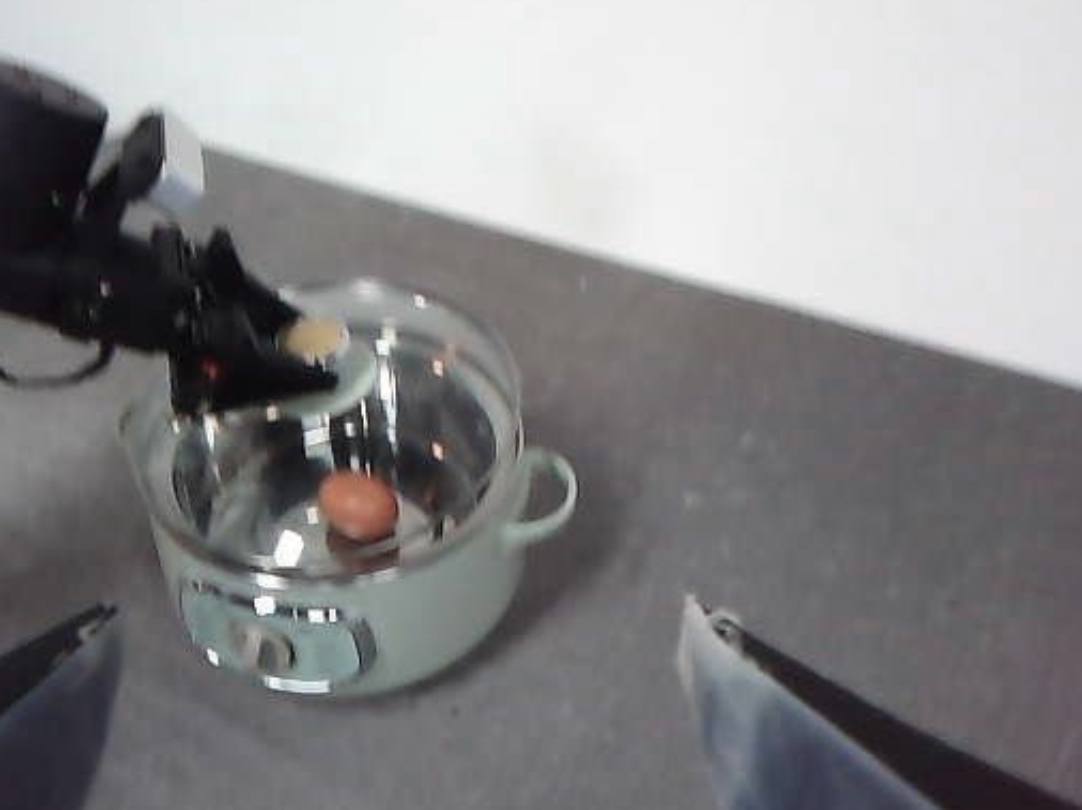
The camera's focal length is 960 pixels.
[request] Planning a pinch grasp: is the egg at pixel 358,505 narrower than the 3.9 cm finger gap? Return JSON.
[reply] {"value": false}
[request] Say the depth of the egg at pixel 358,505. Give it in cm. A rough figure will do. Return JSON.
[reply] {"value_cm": 62}
